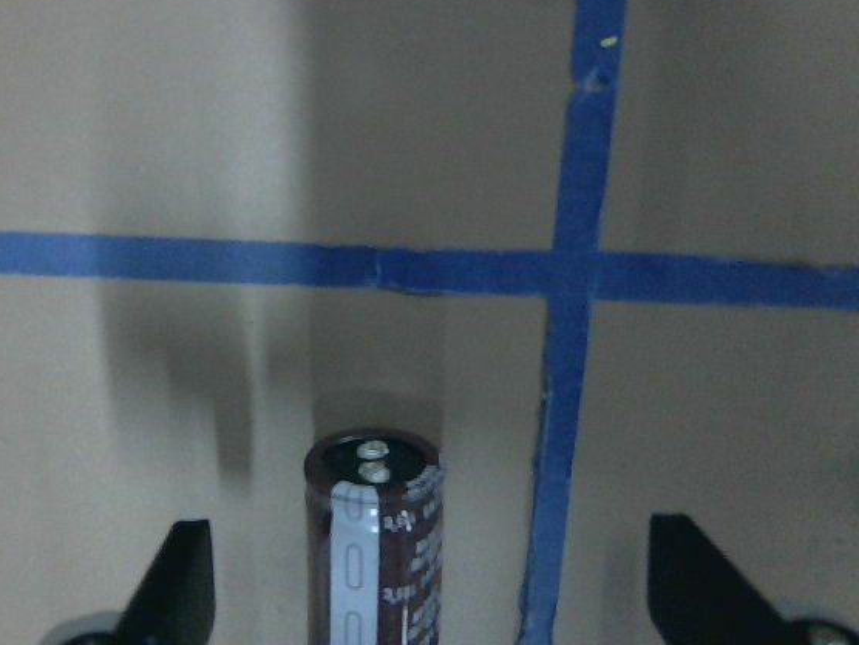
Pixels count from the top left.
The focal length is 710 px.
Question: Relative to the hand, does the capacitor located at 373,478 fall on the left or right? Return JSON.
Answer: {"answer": "left"}

